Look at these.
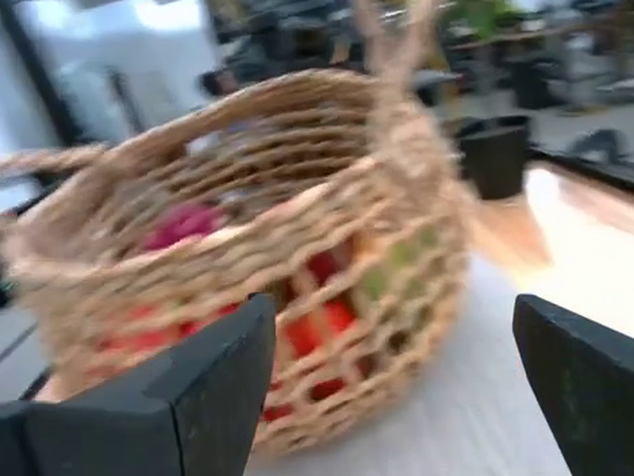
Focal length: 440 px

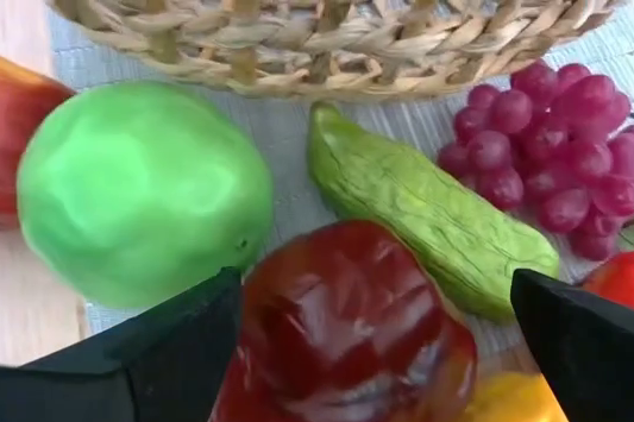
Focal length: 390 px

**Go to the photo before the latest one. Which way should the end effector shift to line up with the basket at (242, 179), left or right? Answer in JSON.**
{"answer": "left"}

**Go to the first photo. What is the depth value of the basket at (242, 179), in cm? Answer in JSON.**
{"answer_cm": 46.3}

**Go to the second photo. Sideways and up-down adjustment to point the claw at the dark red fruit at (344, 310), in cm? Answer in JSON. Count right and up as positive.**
{"right_cm": -1.1, "up_cm": -0.8}

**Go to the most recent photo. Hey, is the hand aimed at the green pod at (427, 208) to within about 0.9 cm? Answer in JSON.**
{"answer": false}

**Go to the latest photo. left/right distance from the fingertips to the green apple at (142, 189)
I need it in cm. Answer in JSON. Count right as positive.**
{"right_cm": -6.8}

